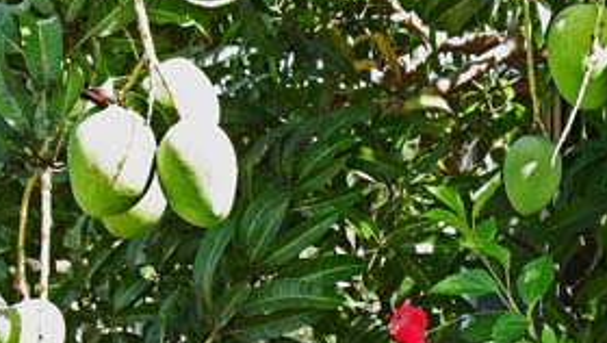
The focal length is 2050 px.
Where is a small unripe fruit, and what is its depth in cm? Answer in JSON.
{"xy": [109, 161], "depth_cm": 167.1}
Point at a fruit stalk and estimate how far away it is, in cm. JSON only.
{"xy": [595, 24], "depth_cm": 190.3}
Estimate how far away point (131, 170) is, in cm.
168.0
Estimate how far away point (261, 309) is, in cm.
242.0
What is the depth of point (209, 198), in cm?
170.5
